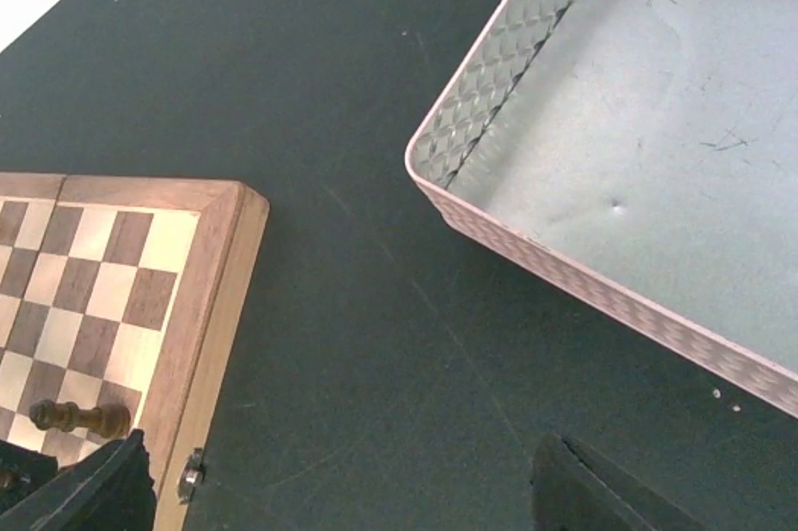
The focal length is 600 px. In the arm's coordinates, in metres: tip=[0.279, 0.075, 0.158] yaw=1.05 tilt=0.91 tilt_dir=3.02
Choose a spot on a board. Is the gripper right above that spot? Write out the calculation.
Board: pixel (102, 295)
Spot straight below the gripper: (524, 481)
Offset right in the image: about -0.208 m
Offset up in the image: about 0.097 m
Image right, in the arm's axes = (cos(yaw), sin(yaw)) = (cos(1.05), sin(1.05)) = (0.498, 0.867)
Image up, in the arm's axes = (-sin(yaw), cos(yaw)) = (-0.867, 0.498)
Move = offset right * image right + offset up * image up = -0.208 * (0.498, 0.867) + 0.097 * (-0.867, 0.498) = (-0.188, -0.132) m
Target = tip + move = (0.279, 0.075) + (-0.188, -0.132) = (0.091, -0.057) m
Length of the move = sqrt((-0.188)^2 + (-0.132)^2) = 0.230 m
Lined up (within 0.02 m)? 0.230 >= 0.02, so no
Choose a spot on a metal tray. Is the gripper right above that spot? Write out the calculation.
Metal tray: pixel (620, 139)
Spot straight below the gripper: (524, 481)
Offset right in the image: about 0.054 m
Offset up in the image: about 0.131 m
Image right, in the arm's axes = (cos(yaw), sin(yaw)) = (cos(1.05), sin(1.05)) = (0.498, 0.867)
Image up, in the arm's axes = (-sin(yaw), cos(yaw)) = (-0.867, 0.498)
Move = offset right * image right + offset up * image up = 0.054 * (0.498, 0.867) + 0.131 * (-0.867, 0.498) = (-0.087, 0.112) m
Target = tip + move = (0.279, 0.075) + (-0.087, 0.112) = (0.192, 0.187) m
Length of the move = sqrt((-0.087)^2 + 0.112^2) = 0.142 m
Lined up (within 0.02 m)? 0.142 >= 0.02, so no
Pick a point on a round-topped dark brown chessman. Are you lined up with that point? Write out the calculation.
Round-topped dark brown chessman: pixel (108, 420)
Spot straight below the gripper: (524, 481)
Offset right in the image: about -0.182 m
Offset up in the image: about 0.028 m
Image right, in the arm's axes = (cos(yaw), sin(yaw)) = (cos(1.05), sin(1.05)) = (0.498, 0.867)
Image up, in the arm's axes = (-sin(yaw), cos(yaw)) = (-0.867, 0.498)
Move = offset right * image right + offset up * image up = -0.182 * (0.498, 0.867) + 0.028 * (-0.867, 0.498) = (-0.115, -0.144) m
Target = tip + move = (0.279, 0.075) + (-0.115, -0.144) = (0.164, -0.069) m
Length of the move = sqrt((-0.115)^2 + (-0.144)^2) = 0.184 m
Lined up (within 0.02 m)? 0.184 >= 0.02, so no
